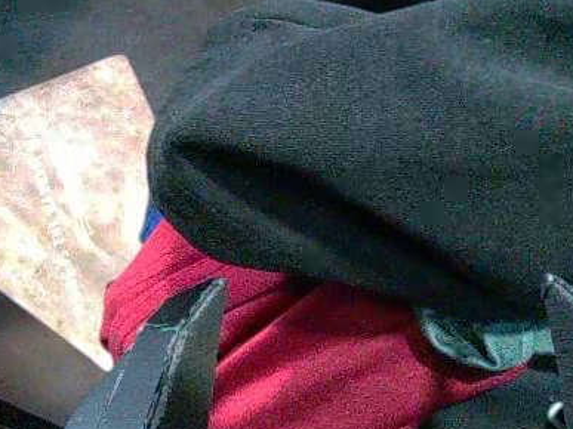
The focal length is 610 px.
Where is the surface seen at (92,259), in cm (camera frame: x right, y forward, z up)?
(-26.1, 82.1, -6.1)

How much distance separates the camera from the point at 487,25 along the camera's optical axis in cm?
10.9

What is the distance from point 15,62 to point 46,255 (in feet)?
1.14

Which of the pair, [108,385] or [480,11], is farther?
[480,11]

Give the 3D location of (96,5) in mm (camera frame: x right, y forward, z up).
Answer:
(-315, 1017, 348)

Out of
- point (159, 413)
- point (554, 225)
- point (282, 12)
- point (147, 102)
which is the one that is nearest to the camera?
point (159, 413)

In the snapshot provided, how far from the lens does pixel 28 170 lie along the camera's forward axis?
0.89 meters

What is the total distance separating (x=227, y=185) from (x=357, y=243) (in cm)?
3.0

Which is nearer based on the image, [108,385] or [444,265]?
[108,385]

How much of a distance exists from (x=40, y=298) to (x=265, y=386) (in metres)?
0.73

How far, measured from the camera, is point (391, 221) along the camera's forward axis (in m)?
0.12

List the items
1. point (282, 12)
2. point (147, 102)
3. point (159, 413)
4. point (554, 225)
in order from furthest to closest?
point (147, 102) > point (282, 12) > point (554, 225) > point (159, 413)

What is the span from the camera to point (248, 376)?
157 mm

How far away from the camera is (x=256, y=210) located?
12.9 centimetres

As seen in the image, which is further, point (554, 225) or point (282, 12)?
point (282, 12)

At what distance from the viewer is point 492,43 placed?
4.27 inches

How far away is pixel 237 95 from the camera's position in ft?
0.39

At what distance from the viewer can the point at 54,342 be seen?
1.506 feet

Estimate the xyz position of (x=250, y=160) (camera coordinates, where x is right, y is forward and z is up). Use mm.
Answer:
(-7, 119, 11)

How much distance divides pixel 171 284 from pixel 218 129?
0.200 feet

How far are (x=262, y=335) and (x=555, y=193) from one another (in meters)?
0.08

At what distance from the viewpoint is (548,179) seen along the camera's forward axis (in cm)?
10.6

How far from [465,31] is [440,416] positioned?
9.4 cm
